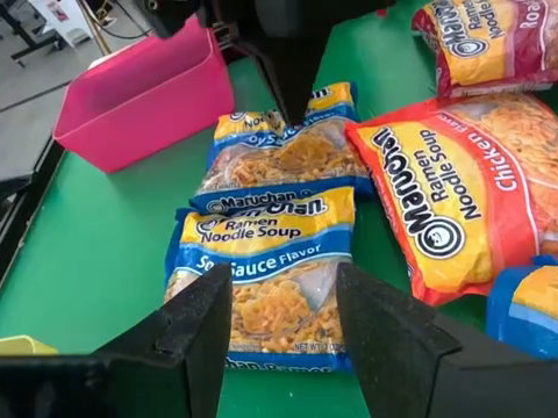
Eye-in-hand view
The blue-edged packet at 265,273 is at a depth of 22 cm.
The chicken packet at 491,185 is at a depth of 21 cm.
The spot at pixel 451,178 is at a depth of 22 cm.
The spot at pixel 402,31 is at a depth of 37 cm.
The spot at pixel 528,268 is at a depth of 18 cm.
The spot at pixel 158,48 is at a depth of 41 cm.
